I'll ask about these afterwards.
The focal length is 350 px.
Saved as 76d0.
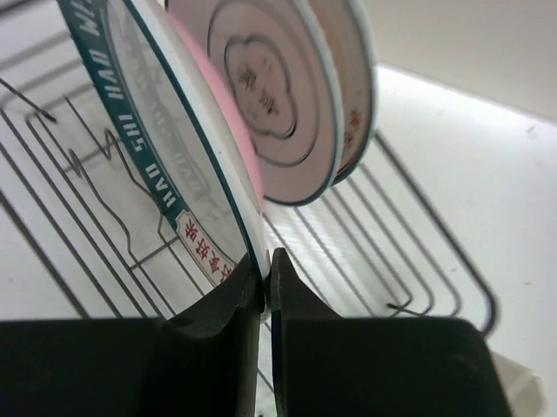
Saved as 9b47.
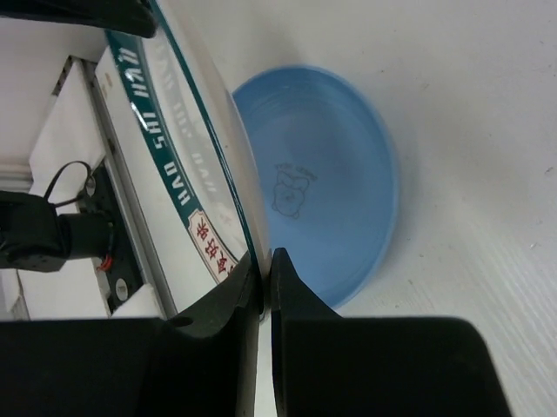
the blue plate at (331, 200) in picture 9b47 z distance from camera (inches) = 10.3
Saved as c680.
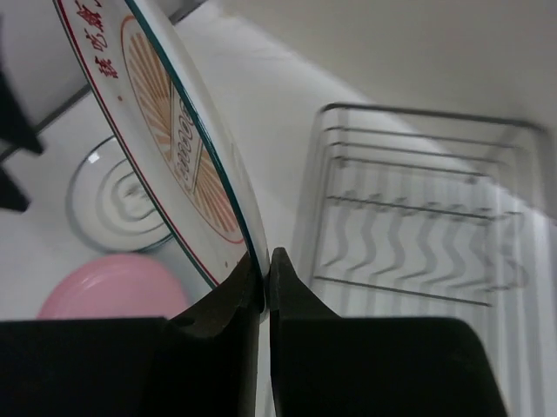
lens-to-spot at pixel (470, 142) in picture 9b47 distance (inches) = 8.1
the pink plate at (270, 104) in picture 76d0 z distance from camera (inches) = 9.7
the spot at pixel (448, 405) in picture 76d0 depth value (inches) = 1.1
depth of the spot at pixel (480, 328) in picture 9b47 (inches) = 8.0
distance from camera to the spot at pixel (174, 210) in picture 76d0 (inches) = 9.5
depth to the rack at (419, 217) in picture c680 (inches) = 17.9
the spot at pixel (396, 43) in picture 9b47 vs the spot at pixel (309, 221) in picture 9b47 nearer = spot at pixel (396, 43) in picture 9b47
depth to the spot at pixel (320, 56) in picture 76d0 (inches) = 7.2
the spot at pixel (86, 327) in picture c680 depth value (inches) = 1.3
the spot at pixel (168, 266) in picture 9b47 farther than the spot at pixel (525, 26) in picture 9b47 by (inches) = 8.5
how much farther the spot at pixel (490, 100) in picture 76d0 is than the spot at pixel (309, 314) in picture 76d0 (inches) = 14.3
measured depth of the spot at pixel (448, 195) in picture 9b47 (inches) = 8.4
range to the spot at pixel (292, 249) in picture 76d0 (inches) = 14.2
